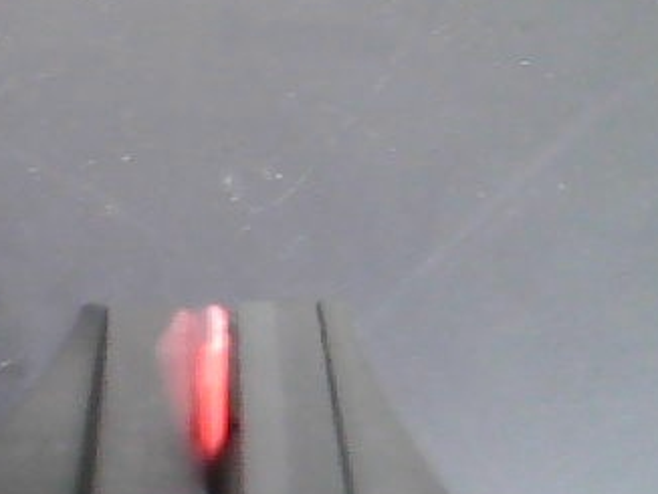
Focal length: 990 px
Prompt: Pick the nearer of the spot at (325, 37) and the spot at (5, 436).
Response: the spot at (5, 436)

Prompt: Estimate how far from the lens the spot at (65, 212) is.
Response: around 23.6 centimeters

Prompt: Distance of the spot at (430, 198) from the lens?
Response: around 25.4 centimeters

